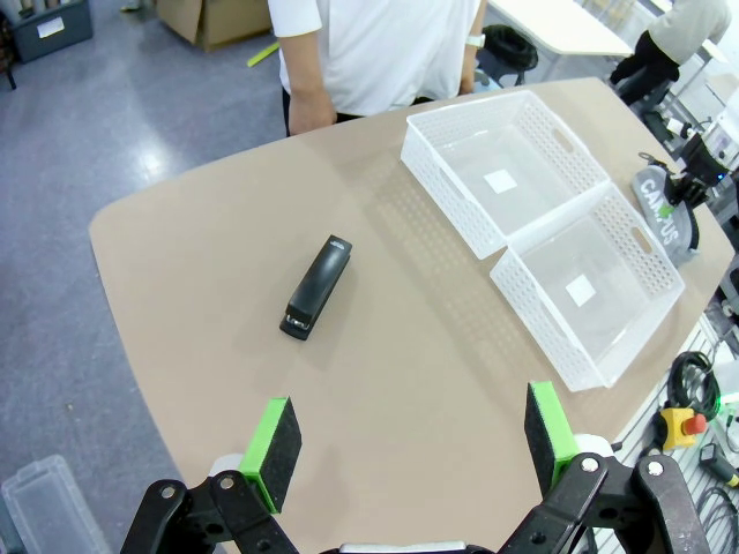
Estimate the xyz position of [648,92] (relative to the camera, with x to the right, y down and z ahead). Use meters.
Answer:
(2.144, -1.472, 2.488)

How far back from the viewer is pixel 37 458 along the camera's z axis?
37.10 inches

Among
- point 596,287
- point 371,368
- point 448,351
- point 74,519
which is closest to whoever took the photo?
point 371,368

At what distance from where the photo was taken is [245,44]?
6.573 feet

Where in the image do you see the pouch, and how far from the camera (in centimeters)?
(658,204), 66.2 centimeters

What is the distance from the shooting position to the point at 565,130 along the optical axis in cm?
62.3

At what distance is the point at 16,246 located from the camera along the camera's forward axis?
1.23 metres

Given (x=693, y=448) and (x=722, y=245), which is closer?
(x=693, y=448)

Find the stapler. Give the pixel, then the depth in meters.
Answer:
(318,287), 0.420 meters

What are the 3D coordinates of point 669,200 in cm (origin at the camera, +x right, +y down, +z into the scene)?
(54.7, -15.3, 62.0)

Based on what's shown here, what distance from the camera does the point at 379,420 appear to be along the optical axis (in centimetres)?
42.7

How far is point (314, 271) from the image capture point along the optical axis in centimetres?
43.0

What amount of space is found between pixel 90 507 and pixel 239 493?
1.33m

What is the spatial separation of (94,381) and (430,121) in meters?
1.24

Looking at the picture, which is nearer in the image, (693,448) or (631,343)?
(631,343)

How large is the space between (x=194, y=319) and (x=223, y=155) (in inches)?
55.51

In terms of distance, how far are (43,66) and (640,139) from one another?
285.7cm

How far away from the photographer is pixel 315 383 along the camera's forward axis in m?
0.43

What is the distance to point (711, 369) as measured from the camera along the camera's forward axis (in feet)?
2.32
